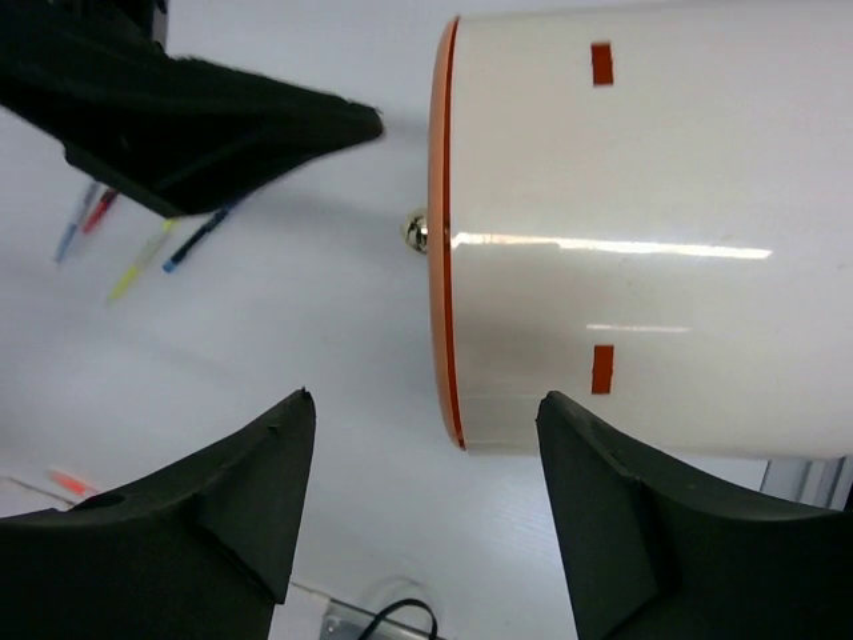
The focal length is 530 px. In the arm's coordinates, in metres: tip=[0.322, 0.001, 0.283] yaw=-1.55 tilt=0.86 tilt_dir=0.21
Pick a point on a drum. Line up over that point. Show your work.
Drum: pixel (653, 227)
Where the gripper would land: (458, 378)
Error right in the image ~ 0.070 m
Error up in the image ~ 0.056 m
Image right, in the arm's axes = (cos(yaw), sin(yaw)) = (cos(-1.55), sin(-1.55)) = (0.021, -1.000)
Image up, in the arm's axes = (-sin(yaw), cos(yaw)) = (1.000, 0.021)
Move = error right * image right + error up * image up = 0.070 * (0.021, -1.000) + 0.056 * (1.000, 0.021) = (0.057, -0.069) m
Goal = tip + move = (0.322, 0.001) + (0.057, -0.069) = (0.379, -0.068) m
Length of the move = sqrt(0.057**2 + (-0.069)**2) = 0.089 m
Lined up before the move (within 0.02 m)? 0.089 >= 0.02, so no
